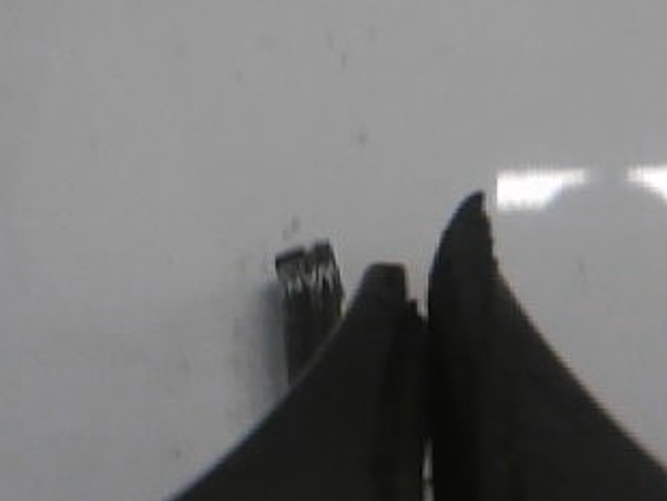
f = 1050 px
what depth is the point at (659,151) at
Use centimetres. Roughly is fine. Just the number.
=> 36
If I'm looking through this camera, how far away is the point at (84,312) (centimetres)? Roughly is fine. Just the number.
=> 38
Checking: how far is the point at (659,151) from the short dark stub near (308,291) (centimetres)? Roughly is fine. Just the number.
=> 13
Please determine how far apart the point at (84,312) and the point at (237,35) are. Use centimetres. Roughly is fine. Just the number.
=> 11
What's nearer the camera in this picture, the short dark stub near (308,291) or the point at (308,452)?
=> point at (308,452)
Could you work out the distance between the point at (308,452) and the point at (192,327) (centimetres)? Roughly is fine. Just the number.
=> 30
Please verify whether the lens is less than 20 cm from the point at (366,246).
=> Nope.
